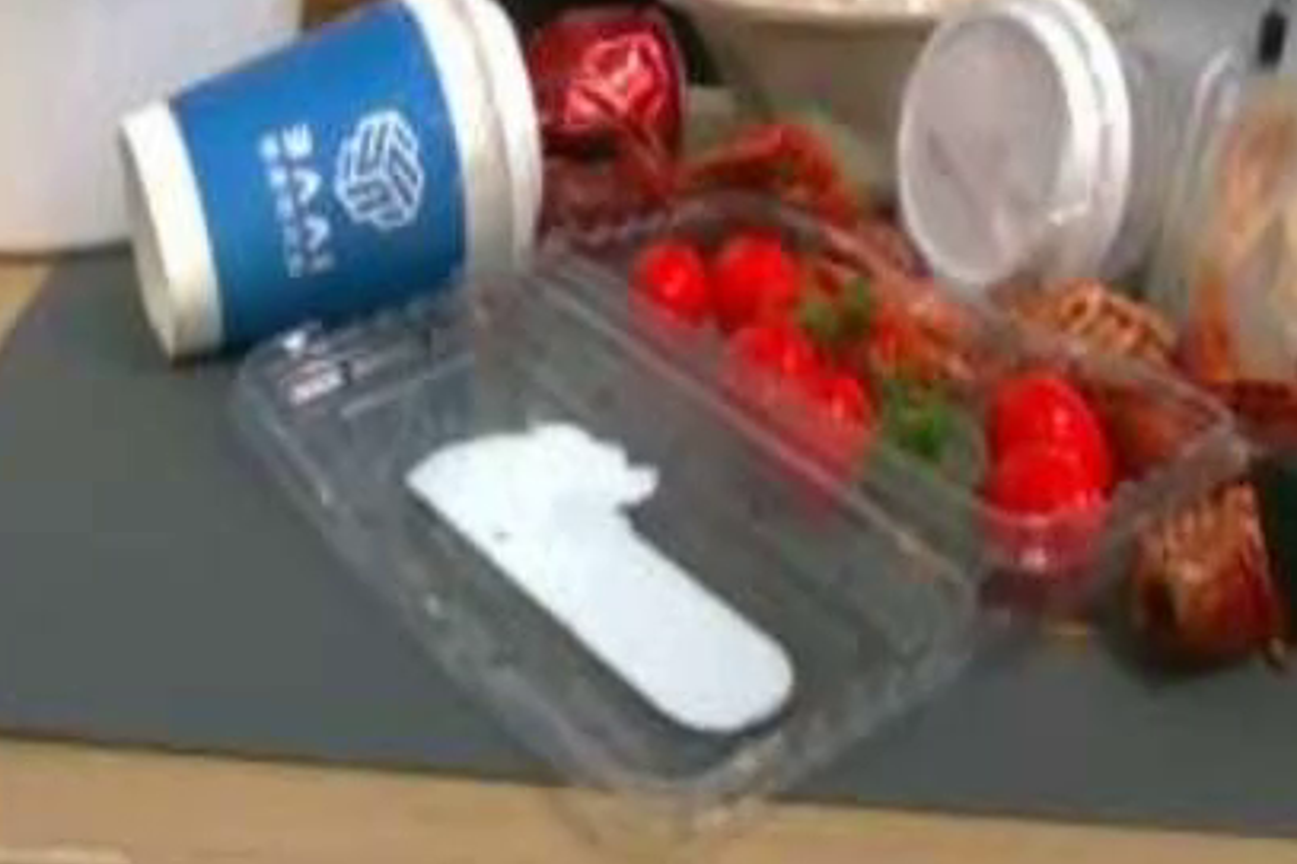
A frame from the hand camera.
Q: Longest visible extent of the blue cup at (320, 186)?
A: 122 millimetres
